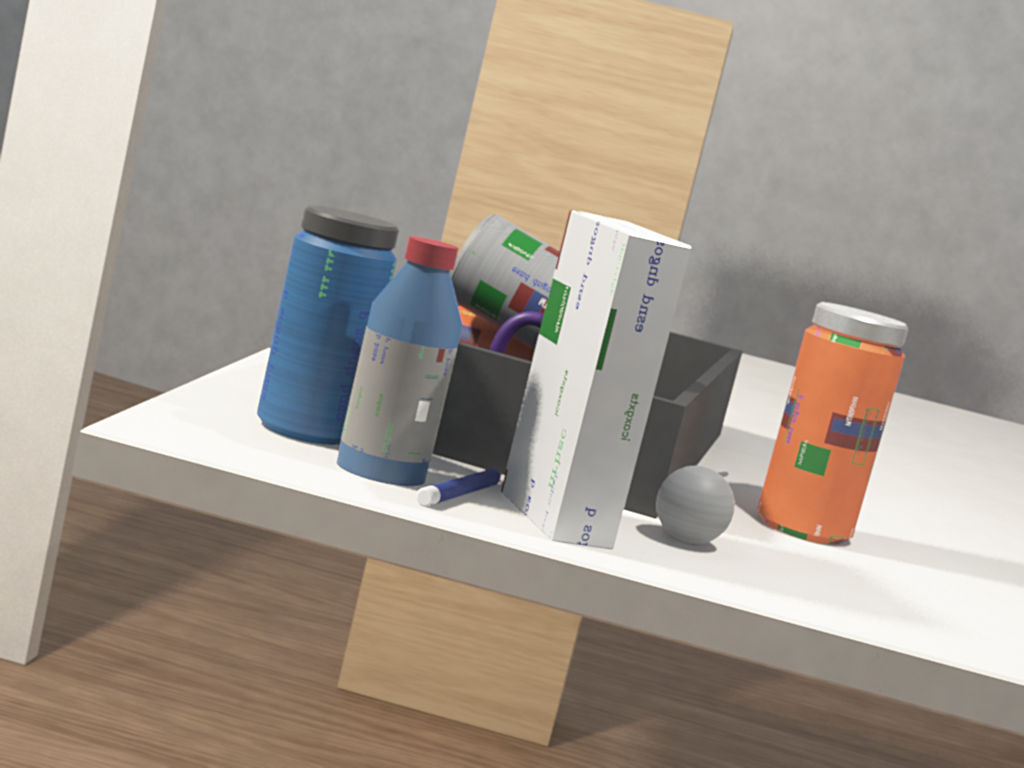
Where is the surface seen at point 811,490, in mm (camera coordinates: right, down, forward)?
(196, 70, 1075)

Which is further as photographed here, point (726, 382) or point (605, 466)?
point (726, 382)

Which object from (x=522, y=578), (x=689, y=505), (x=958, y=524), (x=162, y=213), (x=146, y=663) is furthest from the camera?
(x=162, y=213)

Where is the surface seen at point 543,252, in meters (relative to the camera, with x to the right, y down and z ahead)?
(0.023, -0.098, 1.217)

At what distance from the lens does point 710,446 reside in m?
1.330

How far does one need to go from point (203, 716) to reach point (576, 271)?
156.0 centimetres

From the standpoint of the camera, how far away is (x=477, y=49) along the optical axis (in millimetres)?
3961

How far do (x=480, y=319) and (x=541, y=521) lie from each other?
14.22 inches

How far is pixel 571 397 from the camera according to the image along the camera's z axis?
3.065 feet

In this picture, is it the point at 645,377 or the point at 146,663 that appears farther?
the point at 146,663

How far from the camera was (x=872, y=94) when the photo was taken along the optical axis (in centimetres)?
371.8

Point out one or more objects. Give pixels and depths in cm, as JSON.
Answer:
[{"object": "pen", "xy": [458, 487], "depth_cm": 96.4}, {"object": "jar", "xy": [832, 424], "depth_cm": 106.7}]

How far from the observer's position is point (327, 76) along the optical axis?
13.366ft

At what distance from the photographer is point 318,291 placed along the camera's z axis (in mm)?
999

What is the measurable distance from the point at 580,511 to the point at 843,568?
0.204m

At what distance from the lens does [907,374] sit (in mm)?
3758

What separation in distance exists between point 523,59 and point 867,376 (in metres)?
1.421

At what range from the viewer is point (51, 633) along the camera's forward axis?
8.223 feet
